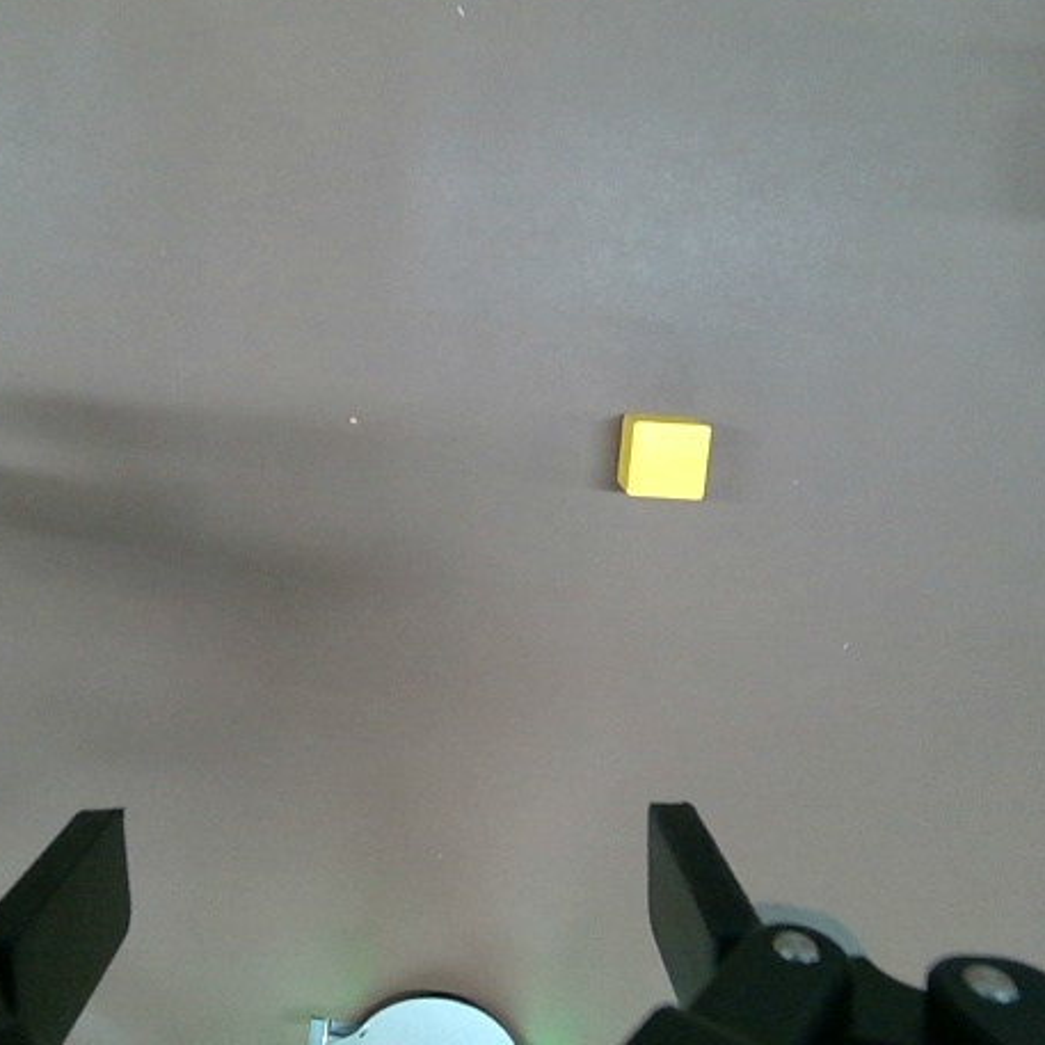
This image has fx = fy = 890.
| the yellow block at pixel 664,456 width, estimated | 0.057 meters |
